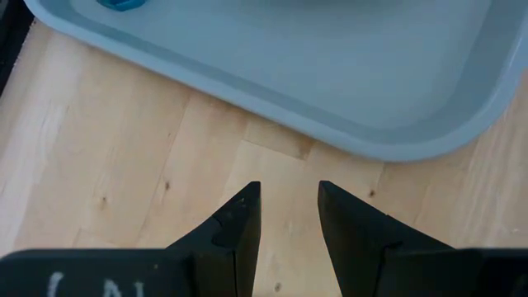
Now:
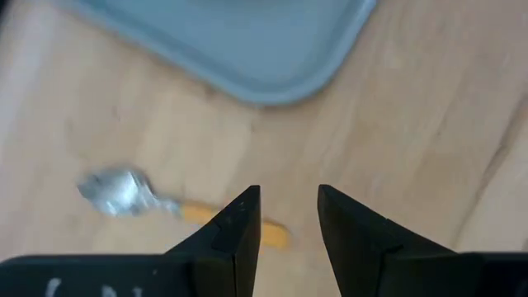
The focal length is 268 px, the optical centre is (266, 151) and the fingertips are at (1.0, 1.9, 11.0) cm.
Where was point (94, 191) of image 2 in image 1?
out of view
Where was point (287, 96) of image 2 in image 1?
[416, 151]
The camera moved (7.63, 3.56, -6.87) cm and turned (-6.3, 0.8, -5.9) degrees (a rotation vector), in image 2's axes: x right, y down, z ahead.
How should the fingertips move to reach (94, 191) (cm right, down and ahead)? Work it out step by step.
Match in image 1: out of view, so can't triangulate
Depth ≈ 26.3 cm
Right of the camera ≈ -17.1 cm
Down from the camera ≈ 4.1 cm
From the fingertips = (right, down, depth) - fingertips = (-17.1, 4.1, 26.3) - (1.0, 1.9, 11.0) = (-18.1, 2.2, 15.3) cm
Between the fingers? no
